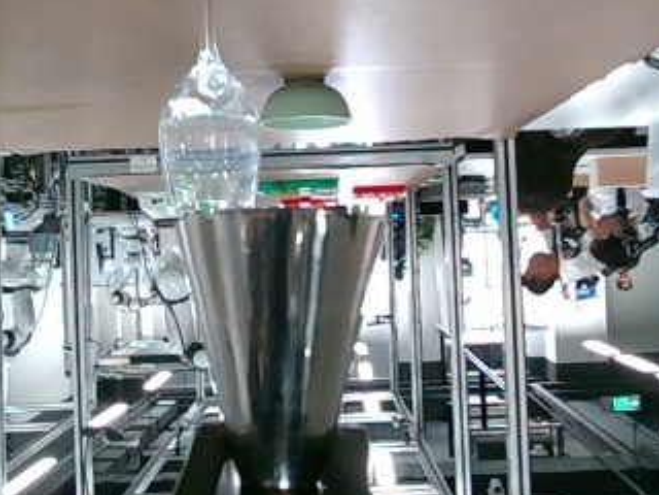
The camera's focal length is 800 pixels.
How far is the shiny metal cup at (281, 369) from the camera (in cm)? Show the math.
Actual size ≈ 5.0 cm
Opposite edges: (281, 209), (281, 487)
Size in pixels = 487 − 209 = 278 px
Depth = focal length × actual size / size in pixels = 800 × 5.0 / 278 = 14.4 cm
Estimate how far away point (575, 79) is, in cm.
120.4
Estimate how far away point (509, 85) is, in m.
1.241
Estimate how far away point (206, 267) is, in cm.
14.6
